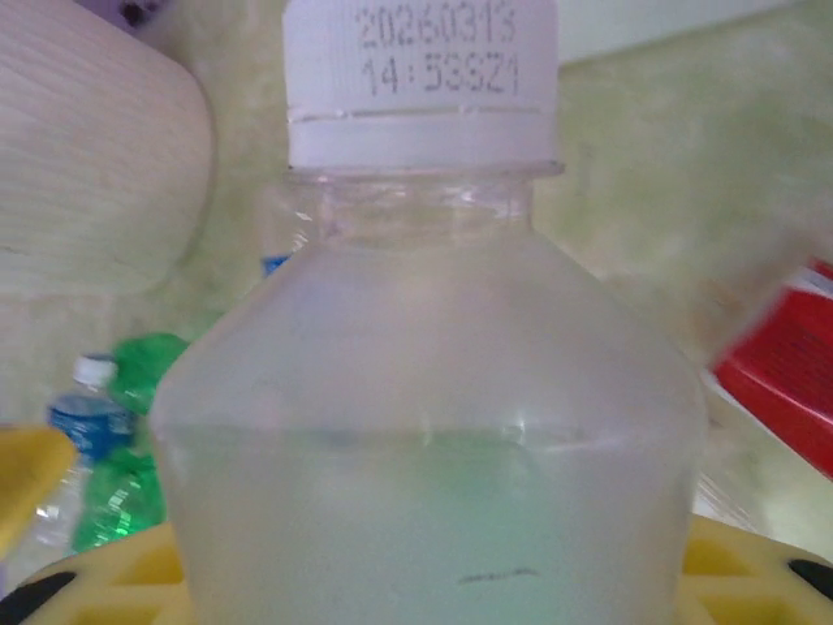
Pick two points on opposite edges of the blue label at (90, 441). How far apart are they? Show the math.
Actual size: about 3.7 cm
Edge pixels: (90, 460), (92, 416)
Apparent size = sqrt((92 - 90)^2 + (460 - 416)^2) = 44 px
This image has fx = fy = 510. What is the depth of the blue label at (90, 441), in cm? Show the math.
Distance = focal length * actual size / apparent size = 510 * 3.7 / 44 = 42.9 cm
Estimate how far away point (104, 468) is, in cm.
40.1
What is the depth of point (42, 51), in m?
0.311
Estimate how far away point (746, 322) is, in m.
0.218
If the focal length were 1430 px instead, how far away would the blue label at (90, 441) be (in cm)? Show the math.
Distance = focal length * actual size / apparent size = 1430 * 3.7 / 44 = 120.2 cm
